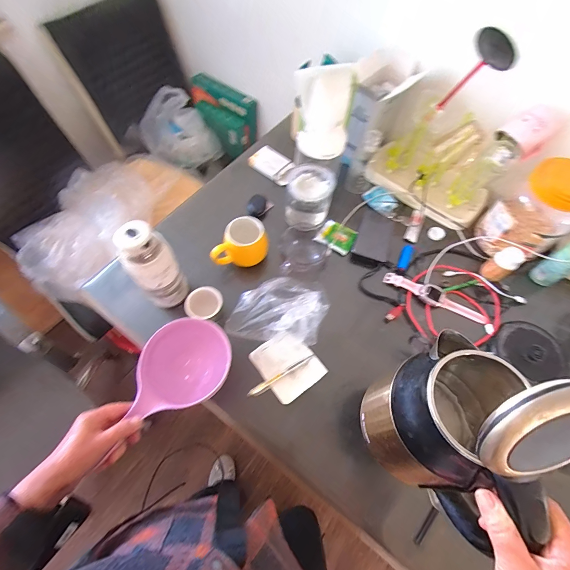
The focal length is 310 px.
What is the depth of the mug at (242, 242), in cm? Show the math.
Edges: (211, 250), (268, 250)
Actual size ≈ 13.1 cm
Apparent size = 268 - 211 = 57 px
Distance from the camera = focal length · actual size / apparent size = 310 · 13.1 / 57 = 71.2 cm
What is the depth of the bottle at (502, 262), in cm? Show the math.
Edges: (482, 276), (522, 249)
Actual size ≈ 10.8 cm
Apparent size = √((522 - 482)² + (276 - 249)²) = 48 px
Distance from the camera = focal length · actual size / apparent size = 310 · 10.8 / 48 = 69.8 cm
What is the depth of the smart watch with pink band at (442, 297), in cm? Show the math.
Edges: (387, 273), (488, 323)
Actual size ≈ 25.3 cm
Apparent size = √((488 - 387)² + (323 - 273)²) = 113 px
Distance from the camera = focal length · actual size / apparent size = 310 · 25.3 / 113 = 69.4 cm
